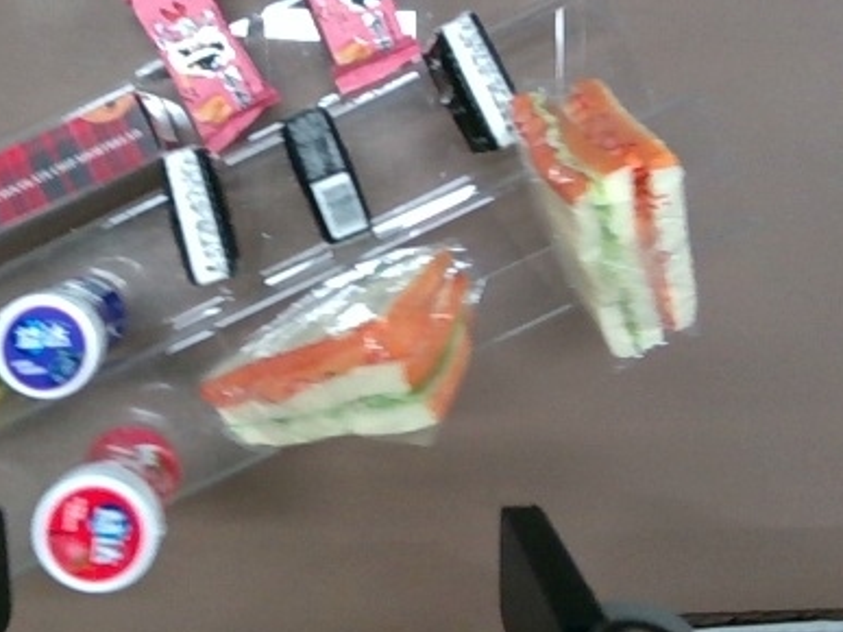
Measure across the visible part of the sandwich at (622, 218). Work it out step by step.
Actual span: about 14.1 cm
Endpoints: (578, 82), (662, 341)
Span in pixels = sqrt((662 - 578)^2 + (341 - 82)^2) = 272 px
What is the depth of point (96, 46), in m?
0.587
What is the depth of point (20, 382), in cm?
43.1
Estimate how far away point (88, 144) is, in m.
0.481
